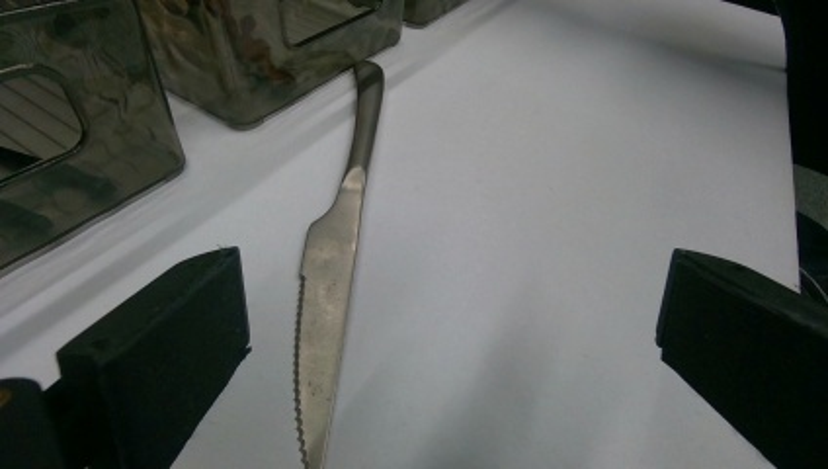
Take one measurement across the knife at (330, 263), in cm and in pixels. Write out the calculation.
True size: about 1.9 cm
Endpoints: (304, 260), (352, 267)
Apparent size = sqrt((352 - 304)^2 + (267 - 260)^2) = 49 px
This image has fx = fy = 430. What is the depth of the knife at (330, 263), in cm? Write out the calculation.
Depth = focal length * true size / apparent size = 430 * 1.9 / 49 = 16.7 cm
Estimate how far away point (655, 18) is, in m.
0.393
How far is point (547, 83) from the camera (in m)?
0.289
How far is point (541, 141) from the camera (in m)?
0.242
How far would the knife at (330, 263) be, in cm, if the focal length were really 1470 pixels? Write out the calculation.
Depth = focal length * true size / apparent size = 1470 * 1.9 / 49 = 57.0 cm
